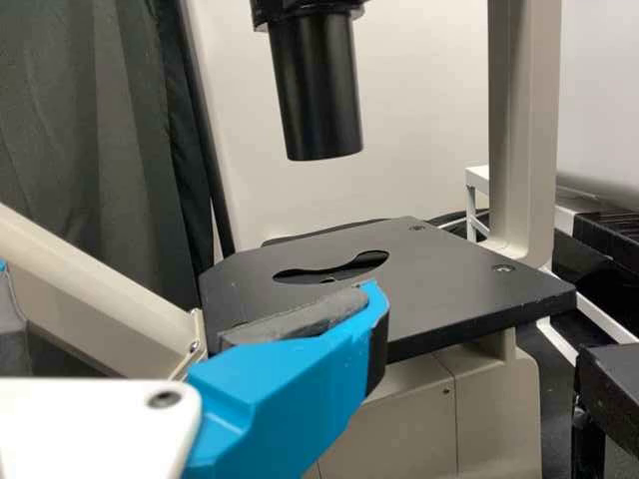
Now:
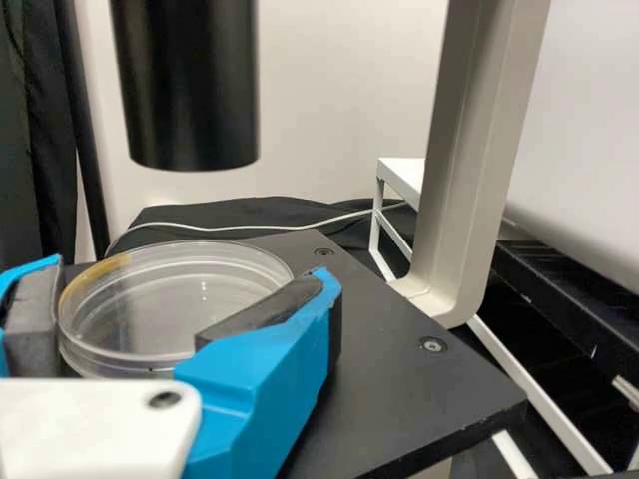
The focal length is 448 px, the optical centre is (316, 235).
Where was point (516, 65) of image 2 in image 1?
[542, 56]
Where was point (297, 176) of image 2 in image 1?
[393, 199]
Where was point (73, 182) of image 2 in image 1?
[210, 226]
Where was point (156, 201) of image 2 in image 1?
[273, 235]
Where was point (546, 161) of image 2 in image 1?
[607, 134]
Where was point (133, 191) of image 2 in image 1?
[255, 228]
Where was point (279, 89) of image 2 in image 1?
[369, 125]
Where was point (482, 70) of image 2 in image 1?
[517, 65]
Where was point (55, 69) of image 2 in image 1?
[192, 138]
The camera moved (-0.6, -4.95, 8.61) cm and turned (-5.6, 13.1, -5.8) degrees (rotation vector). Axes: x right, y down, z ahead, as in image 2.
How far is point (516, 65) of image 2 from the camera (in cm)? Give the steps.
Match in image 1: (542, 56)
Lens distortion: small
With the camera's turn undone = (542, 56) rotated by (5.6, -13.1, 5.8) degrees = (449, 40)
Parallax in x = 449 - 516 = -67 px
Pixels from centre = 449 - 316 = 133 px
Depth = (focal length × move right - pixels from centre × move ahead) / parallax = (448 × (-0.6) - 133 × 8.61) / (-67) = (-268.8 - 1145.13) / (-67) = -1413.93 / (-67) = 21.1 cm
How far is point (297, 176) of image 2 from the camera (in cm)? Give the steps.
Match in image 1: (393, 199)
Lens distortion: small
With the camera's turn undone = (393, 199) rotated by (5.6, -13.1, 5.8) degrees = (296, 158)
Parallax in y = 158 - 176 = -18 px
Pixels from centre = 158 - 235 = -77 px
Depth = (focal length × move down - pixels from centre × move ahead) / parallax = (448 × (-4.95) - (-77) × 8.61) / (-18) = (-2217.6 - (-662.97)) / (-18) = -1554.63 / (-18) = 86.4 cm
